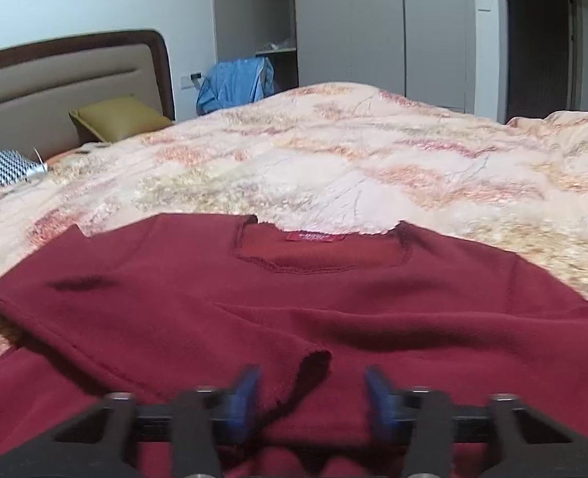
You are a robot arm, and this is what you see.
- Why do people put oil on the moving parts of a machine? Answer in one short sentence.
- Oil reduces friction and wear between the parts.
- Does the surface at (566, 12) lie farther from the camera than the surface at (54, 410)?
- Yes.
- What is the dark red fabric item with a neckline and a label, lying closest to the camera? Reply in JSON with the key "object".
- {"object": "shirt"}
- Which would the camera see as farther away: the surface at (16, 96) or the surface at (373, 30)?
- The surface at (373, 30).
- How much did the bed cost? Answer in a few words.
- Can't tell from the photo
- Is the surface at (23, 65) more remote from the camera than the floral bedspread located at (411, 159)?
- Yes.
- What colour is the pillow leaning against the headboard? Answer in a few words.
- Mustard yellow
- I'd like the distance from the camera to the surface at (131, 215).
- 48.5 cm.
